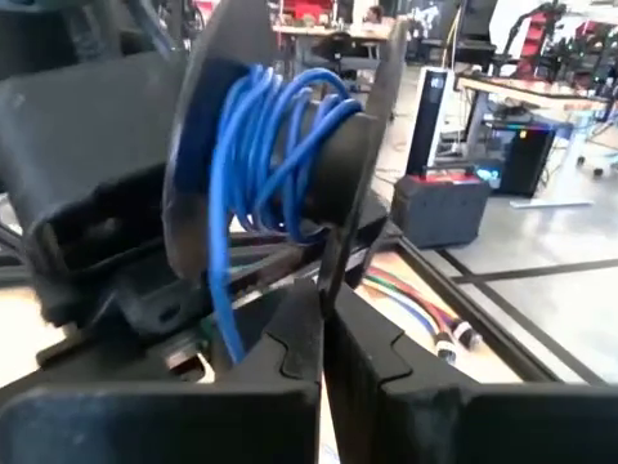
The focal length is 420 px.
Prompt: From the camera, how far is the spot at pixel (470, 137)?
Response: Depth: 11.1 feet.

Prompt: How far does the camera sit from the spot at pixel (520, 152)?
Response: 10.3 feet.

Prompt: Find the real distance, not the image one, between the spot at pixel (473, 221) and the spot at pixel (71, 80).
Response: ~8.4 feet

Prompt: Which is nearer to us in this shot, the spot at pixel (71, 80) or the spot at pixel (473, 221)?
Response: Looks like the spot at pixel (71, 80).

